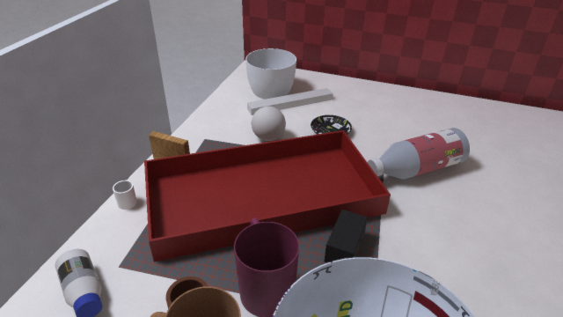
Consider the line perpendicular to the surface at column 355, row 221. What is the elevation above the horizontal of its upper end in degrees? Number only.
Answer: 90
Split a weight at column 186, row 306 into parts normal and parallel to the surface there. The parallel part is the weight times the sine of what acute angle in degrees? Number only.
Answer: 88
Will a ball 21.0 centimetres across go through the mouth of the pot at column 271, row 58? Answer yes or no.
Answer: no
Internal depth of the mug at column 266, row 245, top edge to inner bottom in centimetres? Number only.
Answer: 8.5
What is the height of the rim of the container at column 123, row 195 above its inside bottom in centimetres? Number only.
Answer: 2.8
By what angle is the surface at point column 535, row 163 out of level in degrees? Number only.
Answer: 0
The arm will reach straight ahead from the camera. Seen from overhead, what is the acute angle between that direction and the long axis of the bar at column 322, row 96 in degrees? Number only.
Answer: 67
